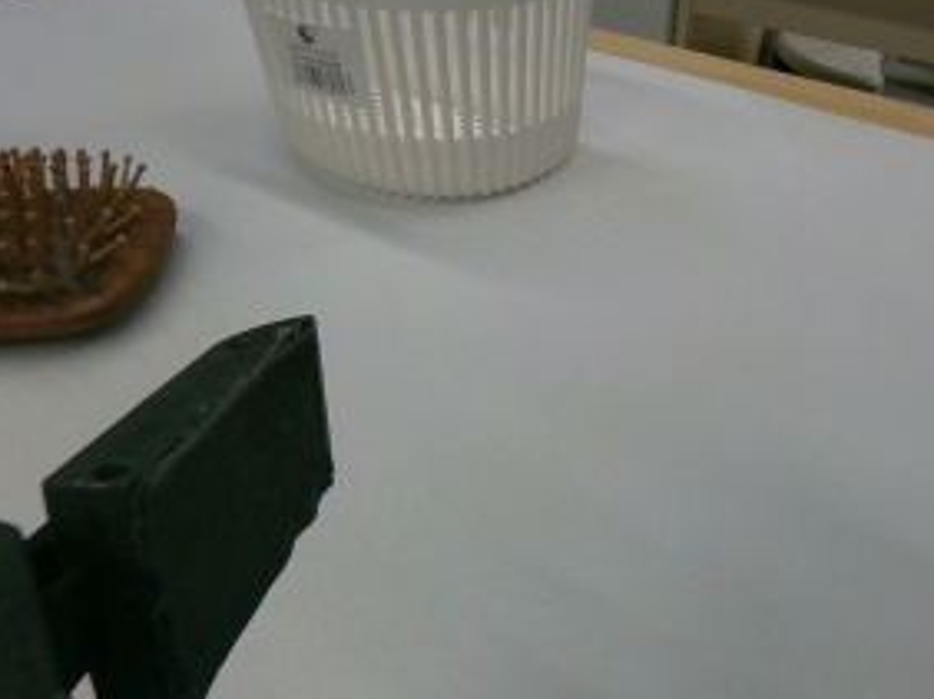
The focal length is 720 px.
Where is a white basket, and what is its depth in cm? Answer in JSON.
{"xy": [415, 1], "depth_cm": 25.4}
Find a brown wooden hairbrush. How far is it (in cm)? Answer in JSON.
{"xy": [24, 233], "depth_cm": 23.5}
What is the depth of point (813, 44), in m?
1.870
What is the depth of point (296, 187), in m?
0.319
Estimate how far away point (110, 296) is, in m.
0.232
